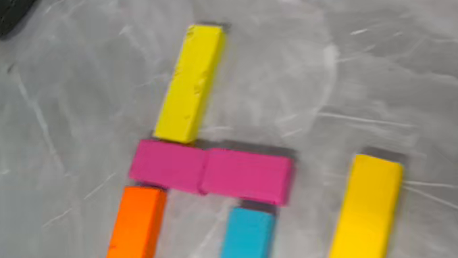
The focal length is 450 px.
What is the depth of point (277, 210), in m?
0.30
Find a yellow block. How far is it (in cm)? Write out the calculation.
Position in the image: (202, 45)
Endpoints: (173, 141), (208, 26)
Apparent size = sqrt((208 - 173)^2 + (141 - 26)^2) = 120 px
True size ≈ 8.9 cm
Depth = focal length * true size / apparent size = 450 * 8.9 / 120 = 33.4 cm
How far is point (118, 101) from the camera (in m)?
0.38
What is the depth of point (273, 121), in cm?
32.8
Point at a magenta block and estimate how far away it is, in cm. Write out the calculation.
Position in the image: (242, 175)
Endpoints: (205, 168), (290, 182)
Apparent size = sqrt((290 - 205)^2 + (182 - 168)^2) = 86 px
True size ≈ 6.1 cm
Depth = focal length * true size / apparent size = 450 * 6.1 / 86 = 31.9 cm
